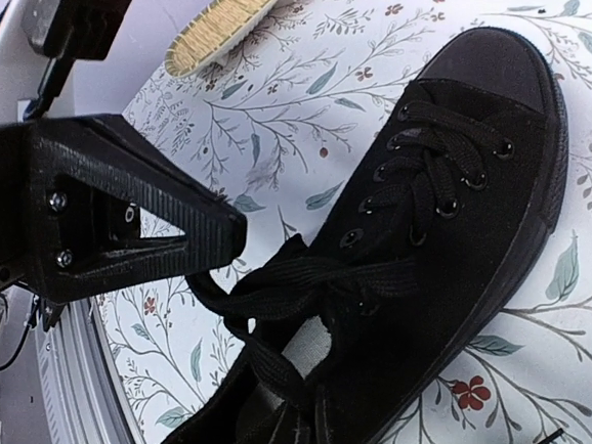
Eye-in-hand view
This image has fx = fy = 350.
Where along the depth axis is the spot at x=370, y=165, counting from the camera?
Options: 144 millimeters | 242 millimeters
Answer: 144 millimeters
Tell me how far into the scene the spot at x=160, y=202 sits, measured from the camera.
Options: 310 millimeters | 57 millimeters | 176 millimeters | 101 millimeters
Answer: 101 millimeters
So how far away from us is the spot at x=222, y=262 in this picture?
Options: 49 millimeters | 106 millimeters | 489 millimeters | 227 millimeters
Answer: 106 millimeters
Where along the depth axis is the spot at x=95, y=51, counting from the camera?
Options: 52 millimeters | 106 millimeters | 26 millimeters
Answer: 106 millimeters
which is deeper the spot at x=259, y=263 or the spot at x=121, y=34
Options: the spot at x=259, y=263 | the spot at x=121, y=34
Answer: the spot at x=121, y=34
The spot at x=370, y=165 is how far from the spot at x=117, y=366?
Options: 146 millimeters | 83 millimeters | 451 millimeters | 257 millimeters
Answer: 257 millimeters
